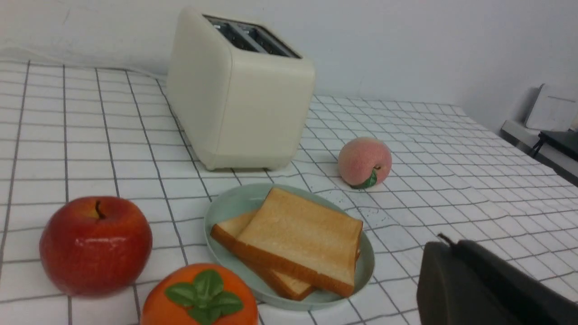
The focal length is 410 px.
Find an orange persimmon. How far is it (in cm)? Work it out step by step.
Pixel: (201, 296)
Edges: (148, 294), (252, 294)
Span in the image = 252 - 148 = 104 px
Physical span ~ 7.3 cm
Depth = focal length * physical span / span in the image = 410 * 7.3 / 104 = 28.8 cm
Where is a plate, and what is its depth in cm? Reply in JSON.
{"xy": [241, 199], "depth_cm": 47.6}
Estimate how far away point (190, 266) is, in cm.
30.4
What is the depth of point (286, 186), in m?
0.510
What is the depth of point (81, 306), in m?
0.311
